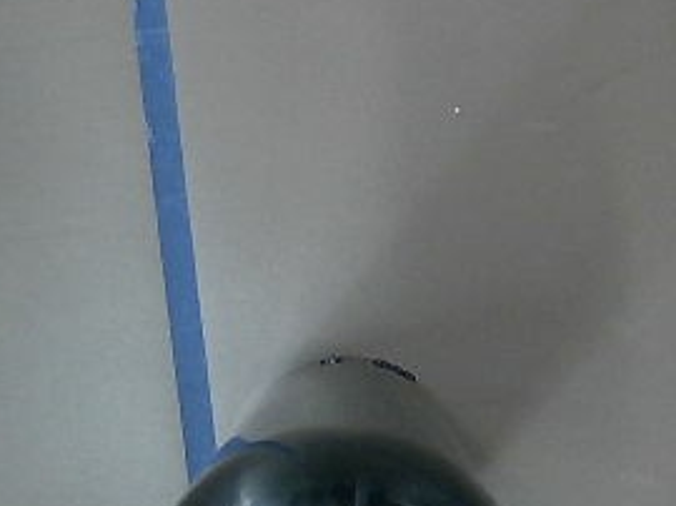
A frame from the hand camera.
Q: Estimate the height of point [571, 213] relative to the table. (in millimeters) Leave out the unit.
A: 0
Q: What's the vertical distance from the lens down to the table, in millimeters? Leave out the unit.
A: 350
